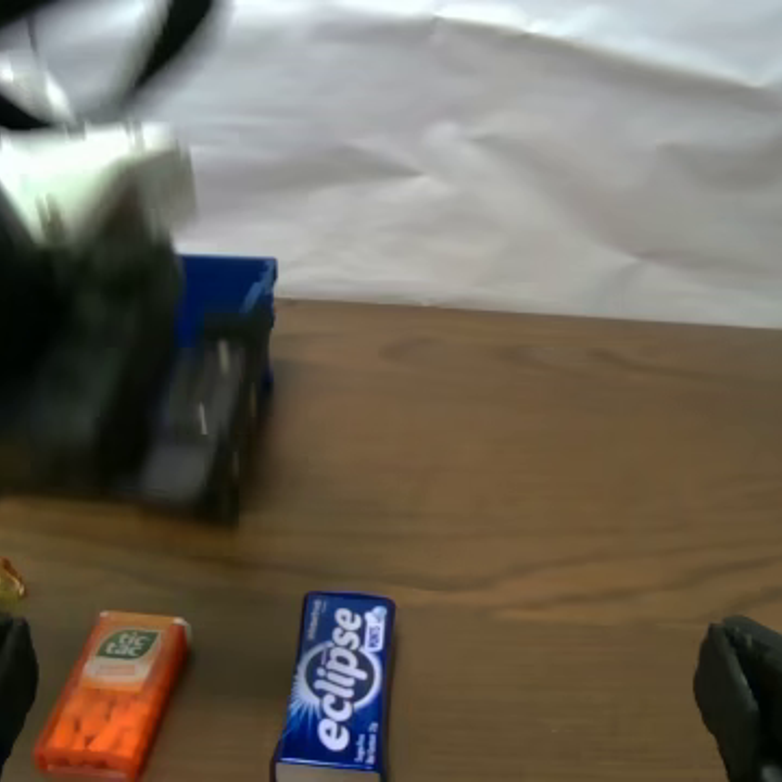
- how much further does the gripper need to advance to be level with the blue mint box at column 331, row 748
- Roughly 8.3 cm.
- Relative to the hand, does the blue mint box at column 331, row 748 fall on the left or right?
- Left, that's it.
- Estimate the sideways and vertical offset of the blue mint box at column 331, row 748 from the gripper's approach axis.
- It's 1.6 cm left and 14.6 cm down.
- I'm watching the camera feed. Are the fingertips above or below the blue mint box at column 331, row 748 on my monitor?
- The fingertips appear above the blue mint box at column 331, row 748 in the photo.
